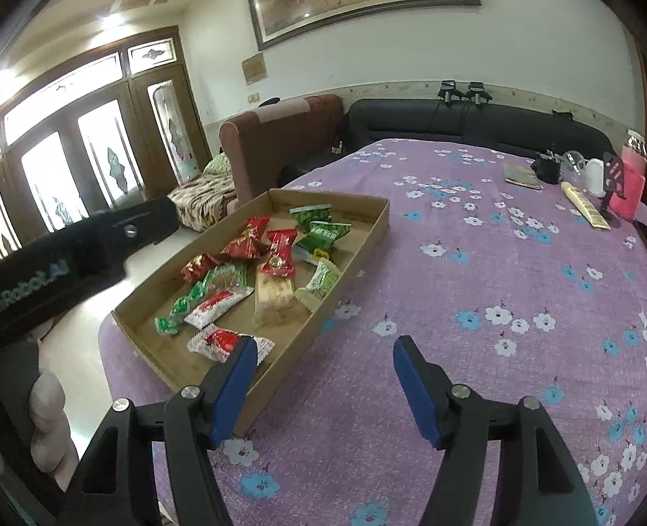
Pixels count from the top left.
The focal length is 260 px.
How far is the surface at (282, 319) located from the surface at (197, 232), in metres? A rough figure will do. ~2.44 metres
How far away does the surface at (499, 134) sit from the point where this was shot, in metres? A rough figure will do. ~1.04 metres
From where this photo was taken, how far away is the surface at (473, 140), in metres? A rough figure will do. ~1.15 metres
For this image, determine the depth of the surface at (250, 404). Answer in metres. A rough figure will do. ~0.14 metres
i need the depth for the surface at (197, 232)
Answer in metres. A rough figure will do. ~2.32 metres
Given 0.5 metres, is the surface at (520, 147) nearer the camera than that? no
